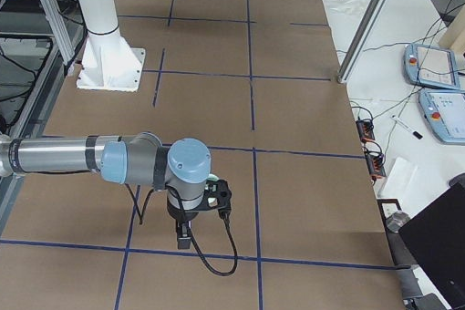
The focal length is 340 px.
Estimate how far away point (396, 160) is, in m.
1.32
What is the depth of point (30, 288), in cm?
95.9
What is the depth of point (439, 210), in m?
0.83
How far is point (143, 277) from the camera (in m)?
0.98
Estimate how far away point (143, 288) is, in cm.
95.9
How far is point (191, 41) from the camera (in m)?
1.61
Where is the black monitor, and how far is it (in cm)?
(448, 236), 82.1 cm
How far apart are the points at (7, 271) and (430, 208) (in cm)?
117.2
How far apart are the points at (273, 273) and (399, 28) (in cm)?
163.2
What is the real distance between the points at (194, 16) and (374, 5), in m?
0.86
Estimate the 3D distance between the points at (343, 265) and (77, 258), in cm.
78.8
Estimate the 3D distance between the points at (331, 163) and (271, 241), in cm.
38.7
